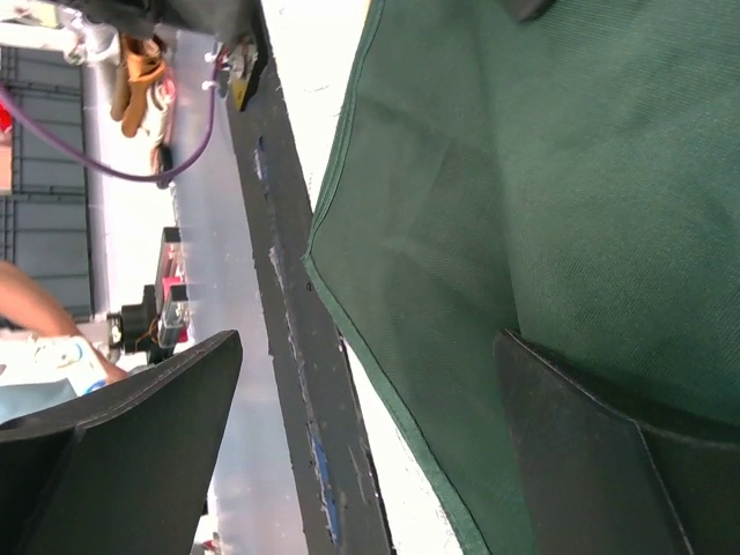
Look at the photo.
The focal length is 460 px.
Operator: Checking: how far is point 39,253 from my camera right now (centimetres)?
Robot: 203
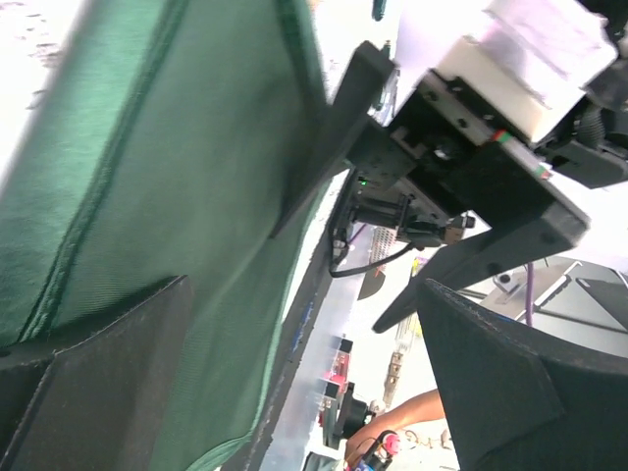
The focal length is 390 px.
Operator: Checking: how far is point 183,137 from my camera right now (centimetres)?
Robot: 13
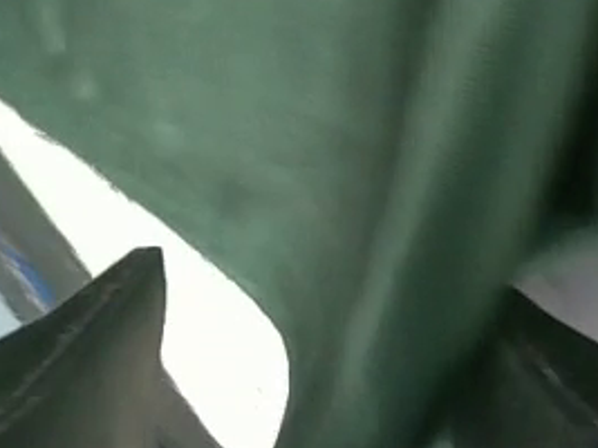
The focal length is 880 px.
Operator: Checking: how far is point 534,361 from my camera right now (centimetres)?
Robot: 10
